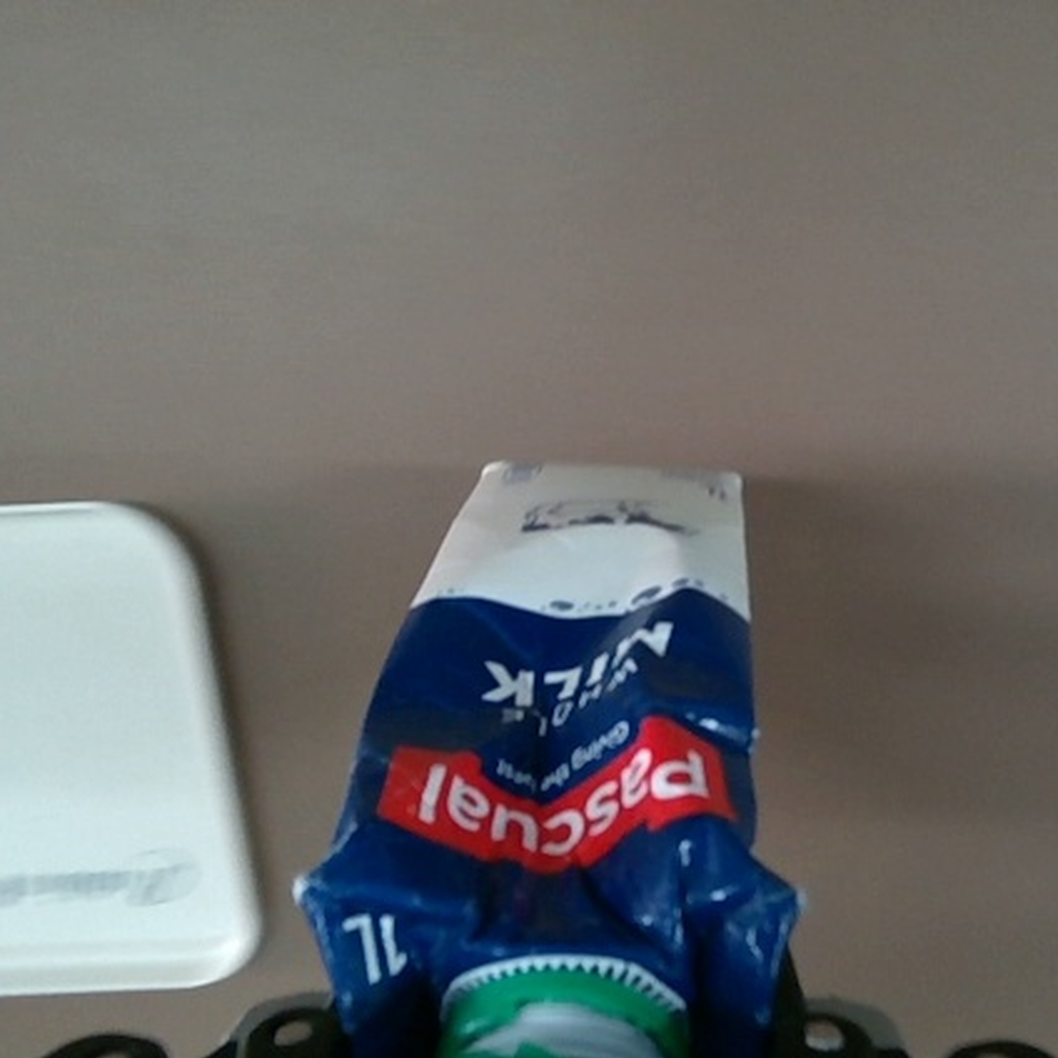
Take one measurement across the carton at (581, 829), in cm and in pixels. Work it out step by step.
Actual size ~ 5.1 cm
Opposite edges: (338, 829), (754, 829)
Size in the image = 754 - 338 = 416 px
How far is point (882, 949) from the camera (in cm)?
43.3
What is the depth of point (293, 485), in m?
0.370
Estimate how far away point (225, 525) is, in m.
0.374
